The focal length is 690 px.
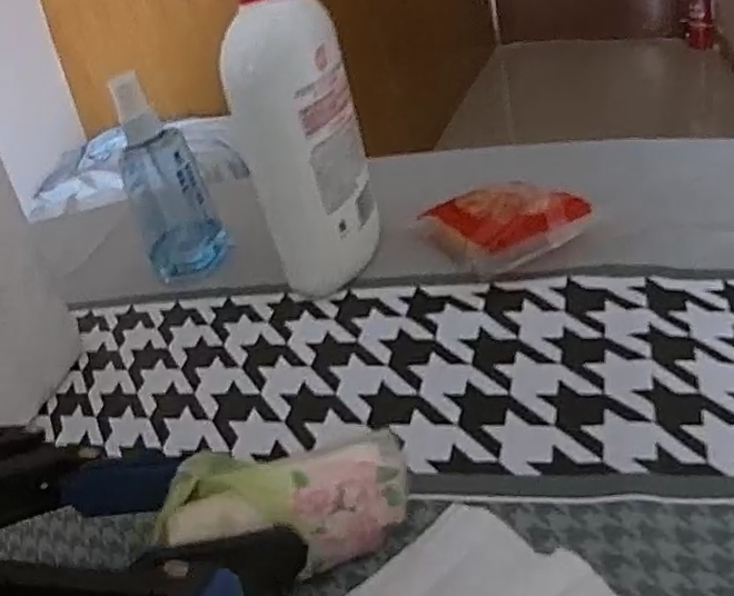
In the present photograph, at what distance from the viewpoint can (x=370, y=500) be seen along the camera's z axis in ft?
0.658

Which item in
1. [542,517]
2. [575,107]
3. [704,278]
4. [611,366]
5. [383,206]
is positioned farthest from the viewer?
[575,107]

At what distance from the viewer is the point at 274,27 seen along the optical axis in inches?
10.90

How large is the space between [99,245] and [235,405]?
0.261m

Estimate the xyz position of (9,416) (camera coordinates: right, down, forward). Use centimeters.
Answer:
(-18.2, 5.2, 30.6)

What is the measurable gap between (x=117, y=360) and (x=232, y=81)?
15.5 cm

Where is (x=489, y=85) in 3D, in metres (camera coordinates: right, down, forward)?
(0.524, -0.974, 2.958)

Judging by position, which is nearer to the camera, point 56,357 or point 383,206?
point 56,357

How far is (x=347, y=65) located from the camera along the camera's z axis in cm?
170.3

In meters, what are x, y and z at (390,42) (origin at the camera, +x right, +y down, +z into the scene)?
(0.049, -0.784, 1.996)

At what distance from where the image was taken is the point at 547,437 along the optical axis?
0.224 meters

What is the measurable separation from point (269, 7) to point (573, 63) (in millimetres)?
3109

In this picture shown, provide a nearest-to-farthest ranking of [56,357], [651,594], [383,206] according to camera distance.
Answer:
1. [651,594]
2. [56,357]
3. [383,206]

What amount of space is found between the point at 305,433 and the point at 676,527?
14.1 cm

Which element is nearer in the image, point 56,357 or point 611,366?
point 611,366

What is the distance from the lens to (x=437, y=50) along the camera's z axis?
2462 mm

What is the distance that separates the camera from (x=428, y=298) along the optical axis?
0.312 meters

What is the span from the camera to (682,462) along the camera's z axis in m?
0.199

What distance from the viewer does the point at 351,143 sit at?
0.328 metres

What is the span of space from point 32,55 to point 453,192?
4.691 feet

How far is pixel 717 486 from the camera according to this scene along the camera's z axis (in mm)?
187

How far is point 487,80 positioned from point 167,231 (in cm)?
289.3

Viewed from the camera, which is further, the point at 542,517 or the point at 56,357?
the point at 56,357
